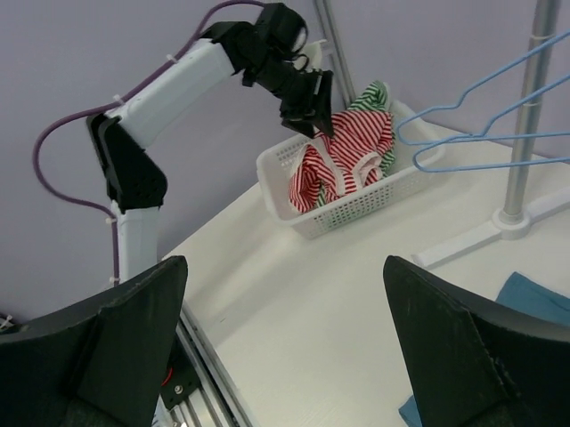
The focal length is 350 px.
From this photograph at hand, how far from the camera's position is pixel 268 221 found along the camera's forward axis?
0.821 metres

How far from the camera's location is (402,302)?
126 mm

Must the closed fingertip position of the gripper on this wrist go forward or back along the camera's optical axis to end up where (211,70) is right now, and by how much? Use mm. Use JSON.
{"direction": "forward", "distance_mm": 337}

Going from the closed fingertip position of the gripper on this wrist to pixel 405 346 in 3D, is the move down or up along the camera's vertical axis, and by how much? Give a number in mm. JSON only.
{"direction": "down", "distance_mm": 26}

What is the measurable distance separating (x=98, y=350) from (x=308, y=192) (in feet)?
2.360

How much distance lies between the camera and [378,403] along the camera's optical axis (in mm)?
492

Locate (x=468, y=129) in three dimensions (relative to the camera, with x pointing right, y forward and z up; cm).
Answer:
(39.4, 76.0, 19.3)

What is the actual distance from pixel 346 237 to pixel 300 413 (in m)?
0.332

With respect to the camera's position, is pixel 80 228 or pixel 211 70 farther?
pixel 80 228

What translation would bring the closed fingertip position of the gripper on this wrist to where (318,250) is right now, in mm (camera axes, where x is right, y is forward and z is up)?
(63, 563, -48)

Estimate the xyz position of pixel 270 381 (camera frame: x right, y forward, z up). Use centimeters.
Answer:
(-3.0, 56.9, -26.9)

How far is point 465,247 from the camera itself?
0.582m

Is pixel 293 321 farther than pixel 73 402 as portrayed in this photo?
Yes

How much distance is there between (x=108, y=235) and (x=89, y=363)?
2.735 ft

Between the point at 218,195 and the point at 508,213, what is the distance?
2.192 ft

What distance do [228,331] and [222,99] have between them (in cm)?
52.8

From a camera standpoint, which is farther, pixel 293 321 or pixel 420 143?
pixel 420 143

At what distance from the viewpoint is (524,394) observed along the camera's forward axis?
6.2 centimetres

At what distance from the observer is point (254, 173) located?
0.980 m

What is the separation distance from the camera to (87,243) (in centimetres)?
79.8

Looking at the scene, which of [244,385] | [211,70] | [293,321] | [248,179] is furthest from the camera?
[248,179]

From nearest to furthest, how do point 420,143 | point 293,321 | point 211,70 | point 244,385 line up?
point 211,70
point 244,385
point 293,321
point 420,143

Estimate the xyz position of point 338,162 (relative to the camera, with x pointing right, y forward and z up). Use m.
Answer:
(0.101, 0.699, 0.110)

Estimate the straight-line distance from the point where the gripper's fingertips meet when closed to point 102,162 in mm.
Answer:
404

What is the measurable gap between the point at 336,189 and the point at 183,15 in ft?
1.546

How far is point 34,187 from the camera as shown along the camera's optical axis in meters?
0.687

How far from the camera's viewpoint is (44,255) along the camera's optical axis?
75.6 centimetres
